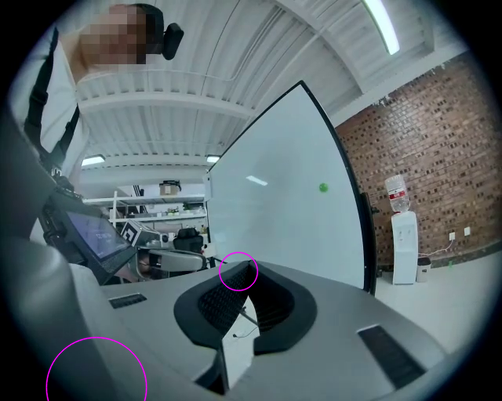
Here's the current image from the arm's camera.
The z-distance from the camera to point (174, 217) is 215.4cm.
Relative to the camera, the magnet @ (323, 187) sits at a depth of 36.9cm.
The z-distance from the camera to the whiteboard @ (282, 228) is 49.4cm.
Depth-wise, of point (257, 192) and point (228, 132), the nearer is point (257, 192).
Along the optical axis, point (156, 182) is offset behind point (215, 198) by 160.9cm.
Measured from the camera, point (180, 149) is 232.3cm away.
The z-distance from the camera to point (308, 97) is 38.3cm.
